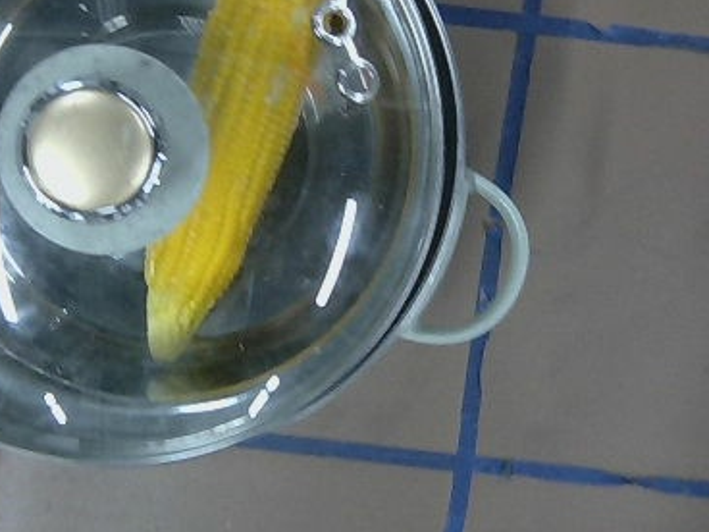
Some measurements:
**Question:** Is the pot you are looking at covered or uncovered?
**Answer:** The pot is covered.

**Question:** Give me the depth of the surface at (x=426, y=116). Give it in centimeters. Leave out the unit.
**Answer:** 33.8

**Question:** how far the corn seen at (x=234, y=160) from the surface at (x=420, y=396)
Give it in centimeters. Leave out the unit.
**Answer:** 18.4

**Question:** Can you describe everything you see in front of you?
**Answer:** A pot with a clear glass lid sits on a brownish surface marked with a grid of blue tape. A yellow ear of corn is visible through the glass, and the lid has a round knob with a shiny metallic center. A pale loop handle sticks out from the side of the pot.

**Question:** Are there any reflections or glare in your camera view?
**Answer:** Yes, bright white streaks of light reflect off the glass.

**Question:** Of the surface at (x=515, y=386) and the surface at (x=272, y=411), is the latter farther from the camera?
**Answer:** no

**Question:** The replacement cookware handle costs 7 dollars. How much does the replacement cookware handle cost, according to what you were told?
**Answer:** 7 dollars

**Question:** The surface at (x=368, y=276) — depth in centimeters? Leave out the unit.
**Answer:** 36.2

